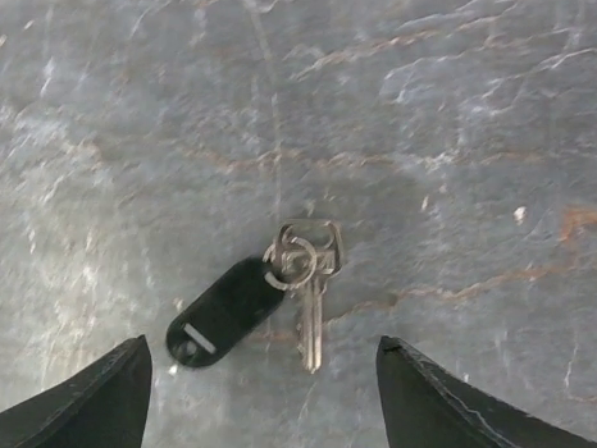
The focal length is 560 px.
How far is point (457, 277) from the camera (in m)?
0.19
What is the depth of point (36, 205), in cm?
19.5
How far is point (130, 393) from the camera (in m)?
0.13
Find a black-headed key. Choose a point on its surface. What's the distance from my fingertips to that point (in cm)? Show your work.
Where the fingertips would meet: pixel (262, 349), depth ≈ 15.0 cm
Black-headed key: pixel (238, 301), depth ≈ 19.2 cm
Ahead = object depth - fingertip depth = 19.2 - 15.0 = 4.2 cm
Right of the fingertips ≈ -0.9 cm
Down from the fingertips ≈ -1.2 cm
Total distance = √(ahead² + right² + down²) = √(4.2² + (-0.9)² + (-1.2)²) = 4.5 cm
